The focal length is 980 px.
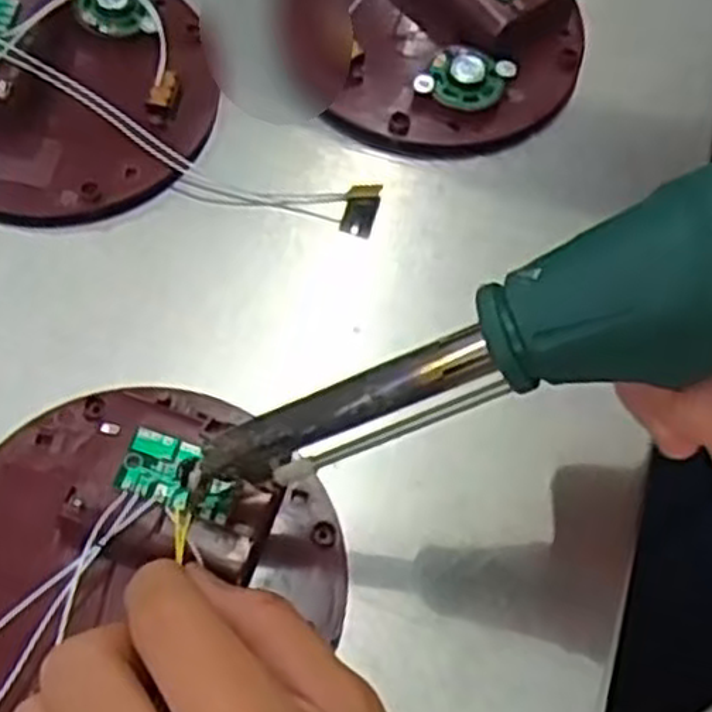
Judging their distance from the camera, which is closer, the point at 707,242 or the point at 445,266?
the point at 707,242

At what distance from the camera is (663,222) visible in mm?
213

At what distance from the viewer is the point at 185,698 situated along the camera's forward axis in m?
0.204

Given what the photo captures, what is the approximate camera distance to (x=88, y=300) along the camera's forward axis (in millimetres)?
340

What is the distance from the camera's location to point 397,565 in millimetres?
406

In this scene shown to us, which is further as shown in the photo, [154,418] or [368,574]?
[368,574]

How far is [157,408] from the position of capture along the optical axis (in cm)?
30.1

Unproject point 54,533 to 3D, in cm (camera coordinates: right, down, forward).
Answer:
(-9.1, 5.4, 28.7)

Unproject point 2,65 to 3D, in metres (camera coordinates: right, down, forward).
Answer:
(-0.128, -0.105, 0.356)

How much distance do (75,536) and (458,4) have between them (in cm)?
25.4

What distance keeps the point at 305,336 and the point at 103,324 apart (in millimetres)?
70

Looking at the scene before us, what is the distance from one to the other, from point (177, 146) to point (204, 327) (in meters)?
0.074

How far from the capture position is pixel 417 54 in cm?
45.0

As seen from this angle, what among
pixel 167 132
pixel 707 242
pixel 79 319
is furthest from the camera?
pixel 167 132

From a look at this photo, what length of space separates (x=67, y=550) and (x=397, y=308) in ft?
0.468

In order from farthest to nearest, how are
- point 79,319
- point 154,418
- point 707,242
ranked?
point 79,319, point 154,418, point 707,242

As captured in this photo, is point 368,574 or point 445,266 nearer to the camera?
point 445,266

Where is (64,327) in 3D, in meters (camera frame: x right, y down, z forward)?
(-0.101, -0.010, 0.333)

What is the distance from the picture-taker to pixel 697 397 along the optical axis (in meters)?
0.229

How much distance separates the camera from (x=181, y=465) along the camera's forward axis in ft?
0.950

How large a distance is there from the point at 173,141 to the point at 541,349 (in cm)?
20.0

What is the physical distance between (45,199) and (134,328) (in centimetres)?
6.0

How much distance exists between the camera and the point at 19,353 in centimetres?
32.6
